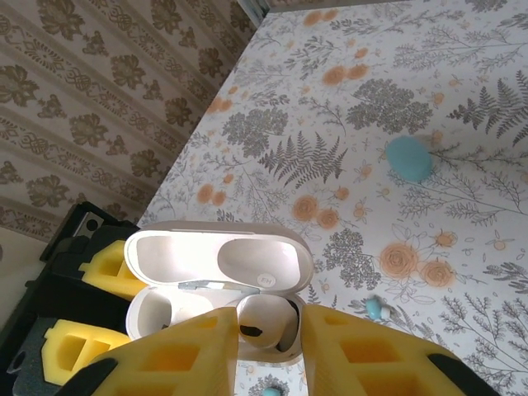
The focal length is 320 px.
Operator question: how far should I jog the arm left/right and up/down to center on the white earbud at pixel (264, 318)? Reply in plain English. Move 0.2 centimetres left and 0.1 centimetres up to align with the white earbud at pixel (264, 318).
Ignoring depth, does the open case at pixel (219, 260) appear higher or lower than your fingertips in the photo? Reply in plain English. In the photo, the open case at pixel (219, 260) appears higher than the fingertips.
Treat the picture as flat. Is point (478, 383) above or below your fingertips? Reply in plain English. Point (478, 383) appears below the fingertips in the picture.
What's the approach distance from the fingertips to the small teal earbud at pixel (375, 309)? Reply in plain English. Something like 19.1 centimetres.
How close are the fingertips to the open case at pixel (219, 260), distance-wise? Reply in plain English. Roughly 2.3 centimetres.
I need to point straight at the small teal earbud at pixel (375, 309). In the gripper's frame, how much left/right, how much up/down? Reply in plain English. In the gripper's frame, pointing the fingers straight at the small teal earbud at pixel (375, 309) calls for a shift of 11.8 centimetres right and 18.3 centimetres down.
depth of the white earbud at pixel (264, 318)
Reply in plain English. Its depth is about 9.3 centimetres.
